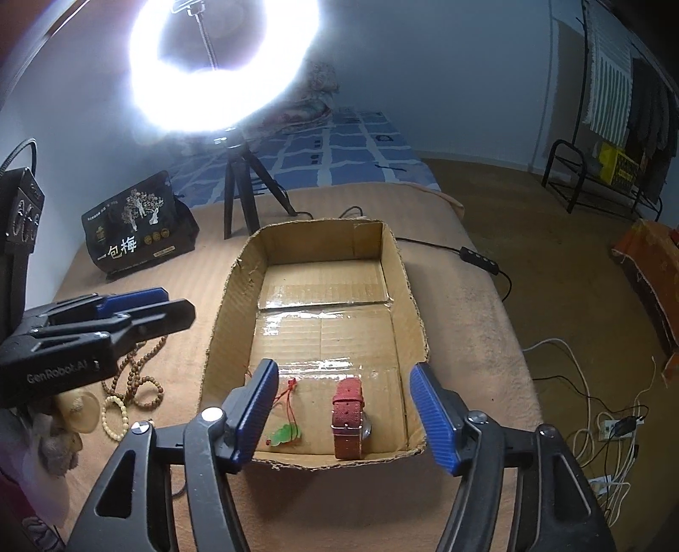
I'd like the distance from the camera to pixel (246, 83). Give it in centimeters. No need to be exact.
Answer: ~21 cm
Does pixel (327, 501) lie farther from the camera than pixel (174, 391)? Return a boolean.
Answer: false
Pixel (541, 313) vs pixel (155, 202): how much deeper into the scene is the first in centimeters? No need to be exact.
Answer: ~33 cm
